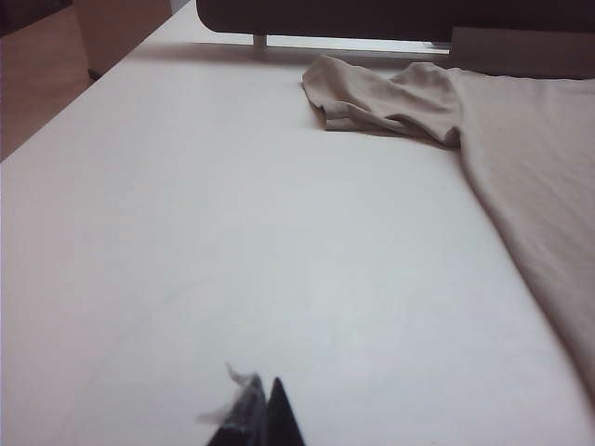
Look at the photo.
Q1. distance from camera to the surface at (392, 183)? Roughly is fine. Reply in plain English.
A1. In camera coordinates, the surface at (392, 183) has a depth of 39 centimetres.

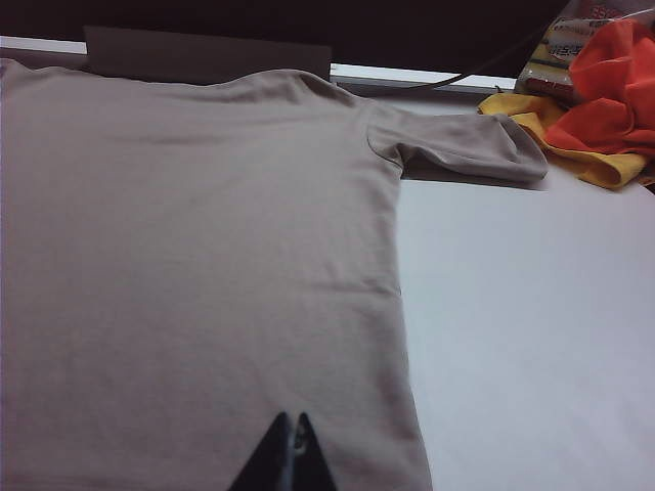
Q2. distance from camera to the surface at (423, 415)? Roughly is fine. Reply in plain English.
A2. In camera coordinates, the surface at (423, 415) has a depth of 25 centimetres.

